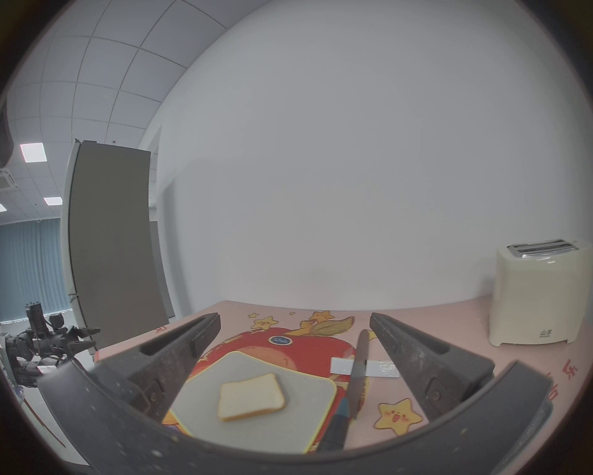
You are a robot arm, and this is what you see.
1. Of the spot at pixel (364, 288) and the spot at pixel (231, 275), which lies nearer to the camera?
The spot at pixel (364, 288)
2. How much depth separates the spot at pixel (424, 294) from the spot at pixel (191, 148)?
46.5 cm
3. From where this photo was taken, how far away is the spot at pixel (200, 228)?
76.7 cm
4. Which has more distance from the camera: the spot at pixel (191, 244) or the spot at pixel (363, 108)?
The spot at pixel (191, 244)
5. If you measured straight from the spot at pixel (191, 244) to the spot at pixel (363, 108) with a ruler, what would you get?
101.6 cm
